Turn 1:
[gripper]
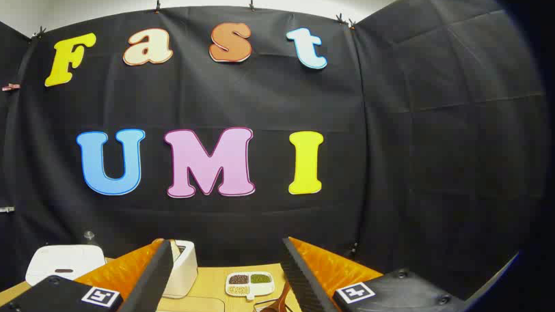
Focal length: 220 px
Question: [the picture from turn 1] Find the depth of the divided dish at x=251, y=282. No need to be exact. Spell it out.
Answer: sixty-three centimetres

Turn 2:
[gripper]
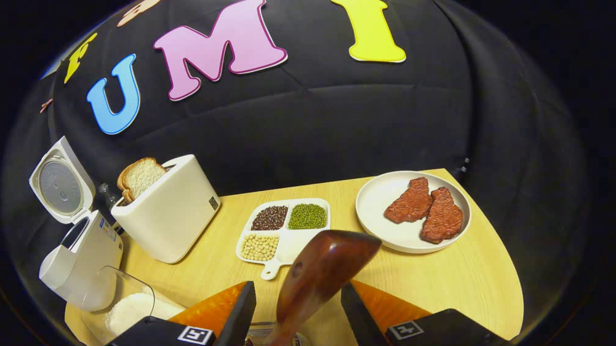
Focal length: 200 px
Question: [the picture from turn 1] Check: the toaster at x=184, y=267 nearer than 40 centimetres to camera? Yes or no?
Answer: no

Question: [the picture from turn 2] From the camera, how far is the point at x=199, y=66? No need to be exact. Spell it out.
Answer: thirty-nine centimetres

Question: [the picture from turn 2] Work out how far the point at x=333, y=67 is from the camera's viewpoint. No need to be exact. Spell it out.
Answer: forty-two centimetres

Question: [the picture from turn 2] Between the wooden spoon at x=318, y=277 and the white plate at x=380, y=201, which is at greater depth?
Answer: the white plate

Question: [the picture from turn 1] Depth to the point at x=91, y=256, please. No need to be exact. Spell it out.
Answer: thirty-eight centimetres

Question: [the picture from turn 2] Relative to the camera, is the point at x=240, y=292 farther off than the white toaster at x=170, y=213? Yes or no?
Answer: no

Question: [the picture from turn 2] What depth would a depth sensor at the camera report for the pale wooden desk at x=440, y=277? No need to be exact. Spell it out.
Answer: eighteen centimetres

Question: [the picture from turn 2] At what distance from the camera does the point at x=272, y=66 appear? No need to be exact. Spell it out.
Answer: forty-two centimetres

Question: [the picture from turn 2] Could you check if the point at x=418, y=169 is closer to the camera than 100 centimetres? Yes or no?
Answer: yes

